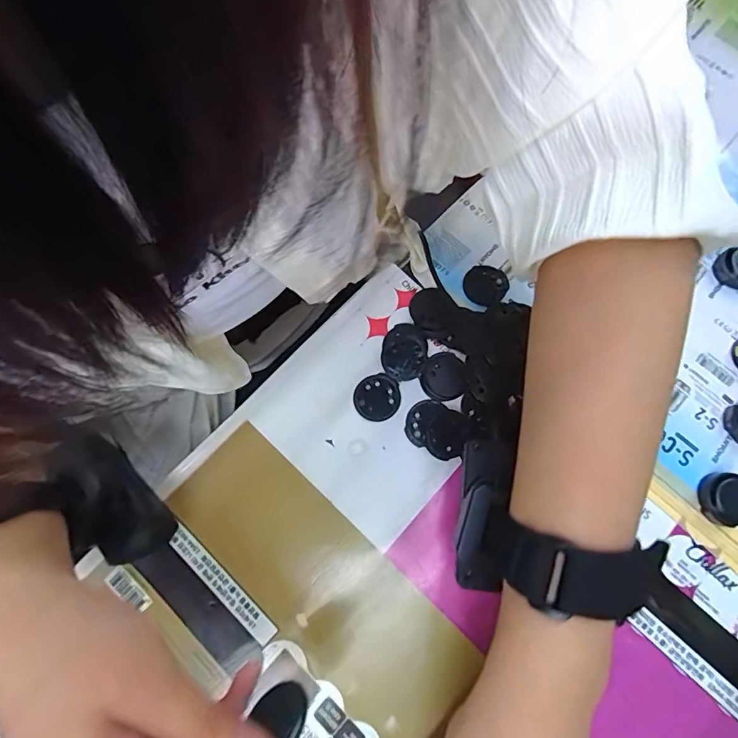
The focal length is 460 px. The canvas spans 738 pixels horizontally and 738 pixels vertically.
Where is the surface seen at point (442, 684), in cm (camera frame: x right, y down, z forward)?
(4.1, 17.3, 25.3)

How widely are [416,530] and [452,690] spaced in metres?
0.08

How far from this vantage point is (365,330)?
308 millimetres

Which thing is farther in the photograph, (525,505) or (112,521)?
(112,521)

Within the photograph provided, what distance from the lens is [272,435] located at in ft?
0.96

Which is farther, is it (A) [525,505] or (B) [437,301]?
(B) [437,301]

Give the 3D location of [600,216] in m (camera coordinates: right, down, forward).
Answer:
(0.079, -0.052, 0.152)

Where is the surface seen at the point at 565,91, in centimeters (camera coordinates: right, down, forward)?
(6.4, -9.1, 14.5)

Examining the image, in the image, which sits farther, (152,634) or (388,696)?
(388,696)

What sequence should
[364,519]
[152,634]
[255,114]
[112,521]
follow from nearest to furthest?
[255,114]
[152,634]
[112,521]
[364,519]

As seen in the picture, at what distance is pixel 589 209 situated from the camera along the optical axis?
0.15 m

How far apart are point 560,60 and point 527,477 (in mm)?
150

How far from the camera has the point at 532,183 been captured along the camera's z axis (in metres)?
0.18

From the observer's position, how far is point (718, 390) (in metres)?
0.29

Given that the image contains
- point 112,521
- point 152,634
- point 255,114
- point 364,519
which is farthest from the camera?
point 364,519

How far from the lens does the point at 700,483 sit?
0.27m

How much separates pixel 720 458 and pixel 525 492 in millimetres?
184

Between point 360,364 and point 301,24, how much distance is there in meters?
0.20

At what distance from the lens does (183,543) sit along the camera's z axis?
27.9 cm

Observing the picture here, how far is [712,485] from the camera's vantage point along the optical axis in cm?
27.0

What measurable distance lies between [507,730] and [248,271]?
23.3 cm

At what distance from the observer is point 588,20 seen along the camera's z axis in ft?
0.44

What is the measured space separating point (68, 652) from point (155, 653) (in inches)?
1.04
